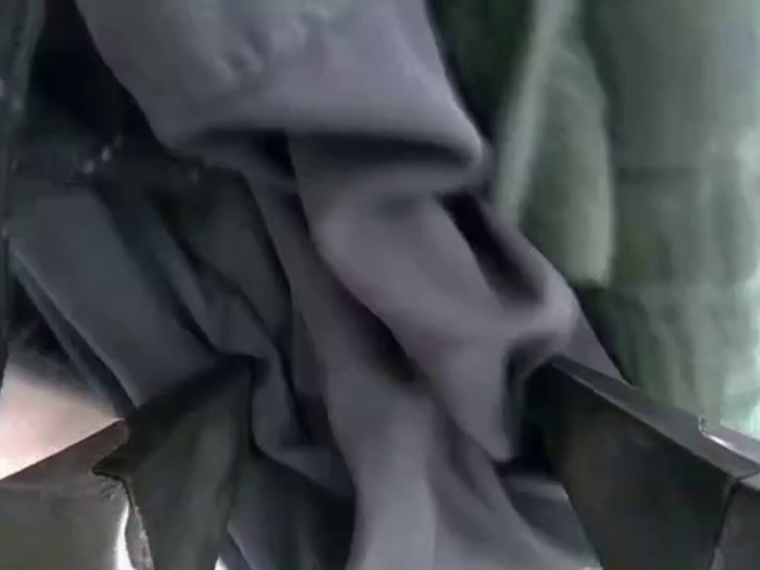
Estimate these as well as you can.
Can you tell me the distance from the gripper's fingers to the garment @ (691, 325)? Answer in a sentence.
The gap from the gripper tips to the garment @ (691, 325) is around 0.058 m.
